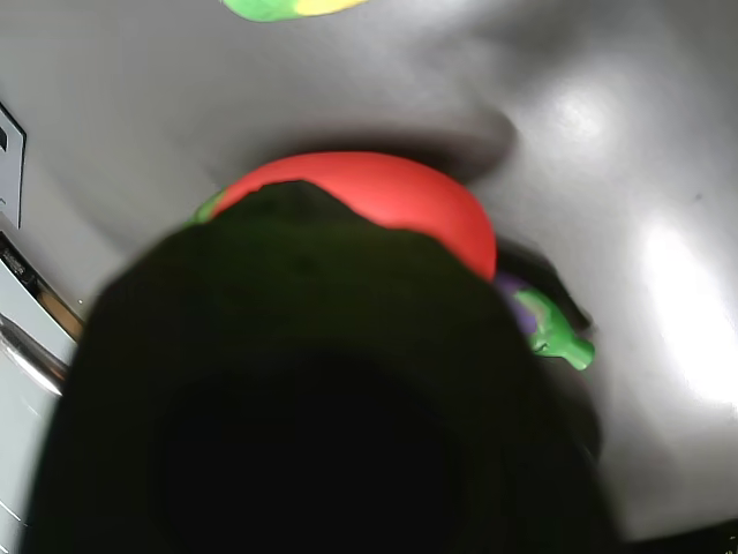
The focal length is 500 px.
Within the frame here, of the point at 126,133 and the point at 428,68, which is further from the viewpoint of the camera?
the point at 126,133

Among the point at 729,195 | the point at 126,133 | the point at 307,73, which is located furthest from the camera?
the point at 126,133

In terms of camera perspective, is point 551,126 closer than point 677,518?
Yes

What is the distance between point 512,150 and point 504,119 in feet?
0.039

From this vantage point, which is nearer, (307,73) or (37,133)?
(307,73)

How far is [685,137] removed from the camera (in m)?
0.121

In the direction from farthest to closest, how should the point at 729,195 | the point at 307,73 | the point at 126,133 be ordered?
the point at 126,133 > the point at 307,73 > the point at 729,195

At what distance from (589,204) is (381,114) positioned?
80 mm

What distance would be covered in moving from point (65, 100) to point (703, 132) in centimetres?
31.5

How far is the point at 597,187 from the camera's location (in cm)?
15.0

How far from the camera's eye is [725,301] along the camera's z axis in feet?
0.494

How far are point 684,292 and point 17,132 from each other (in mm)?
414

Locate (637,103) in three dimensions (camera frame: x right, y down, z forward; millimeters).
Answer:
(85, -54, 123)

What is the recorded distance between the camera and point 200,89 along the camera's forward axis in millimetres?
193

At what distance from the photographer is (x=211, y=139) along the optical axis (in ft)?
0.691

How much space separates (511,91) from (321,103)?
0.071m

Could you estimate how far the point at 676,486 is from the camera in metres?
0.245

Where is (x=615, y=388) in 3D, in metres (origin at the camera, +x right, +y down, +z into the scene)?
(0.126, 0.053, 0.212)

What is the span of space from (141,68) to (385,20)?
12.5cm

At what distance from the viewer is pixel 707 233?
0.138 m

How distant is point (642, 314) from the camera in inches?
6.92

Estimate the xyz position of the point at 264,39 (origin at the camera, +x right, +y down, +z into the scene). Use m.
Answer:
(-0.034, -0.089, 0.164)

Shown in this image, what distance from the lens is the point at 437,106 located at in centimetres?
15.7
